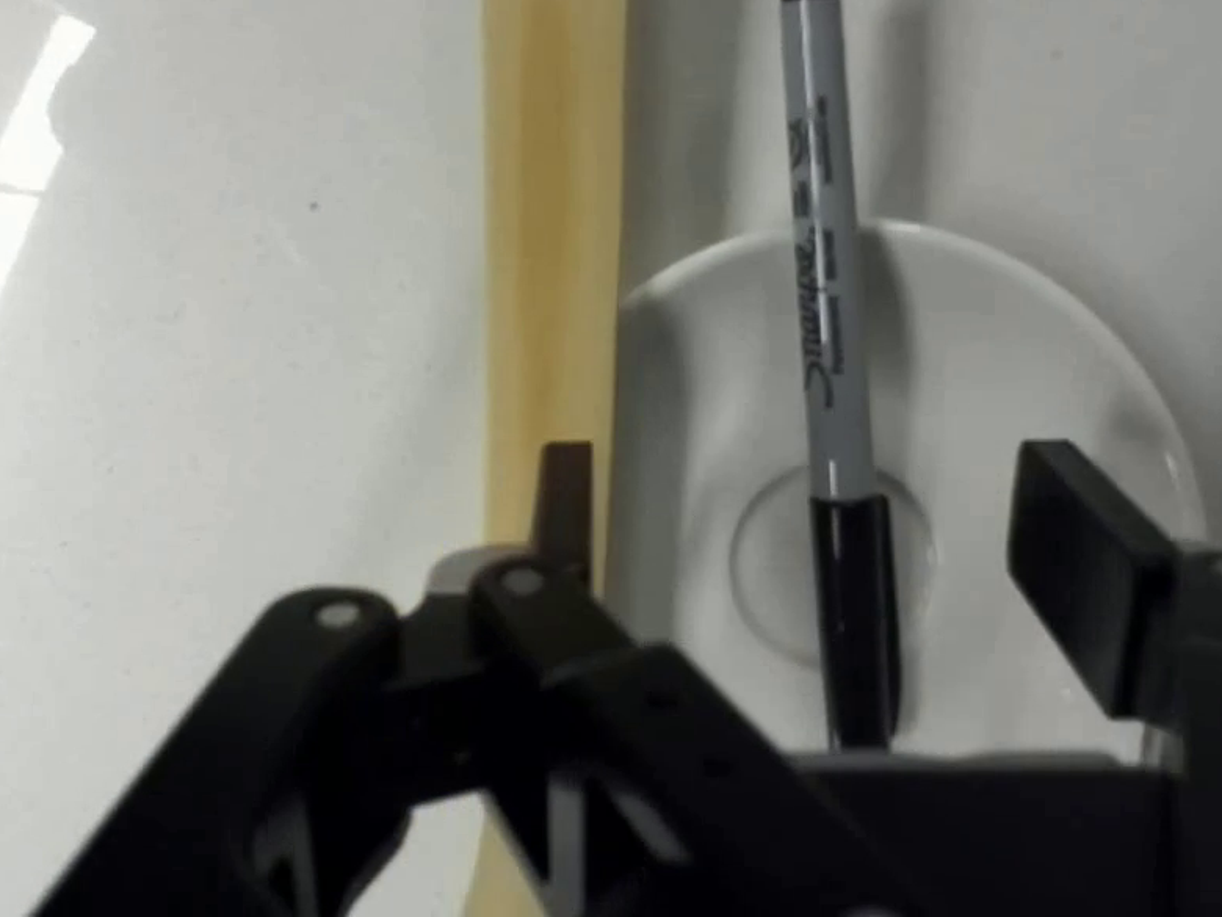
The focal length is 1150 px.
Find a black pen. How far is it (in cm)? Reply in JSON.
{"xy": [827, 304], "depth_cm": 18.3}
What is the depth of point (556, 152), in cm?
17.9
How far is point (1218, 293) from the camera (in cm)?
20.5
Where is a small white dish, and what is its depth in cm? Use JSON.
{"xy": [1048, 336], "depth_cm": 19.4}
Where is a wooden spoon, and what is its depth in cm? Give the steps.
Location: (552, 179)
Opposite edges: (486, 189), (621, 189)
Size in the image = 621 - 486 = 135 px
True size ≈ 2.1 cm
Distance = focal length × true size / size in the image = 1150 × 2.1 / 135 = 17.9 cm
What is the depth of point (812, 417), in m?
0.187
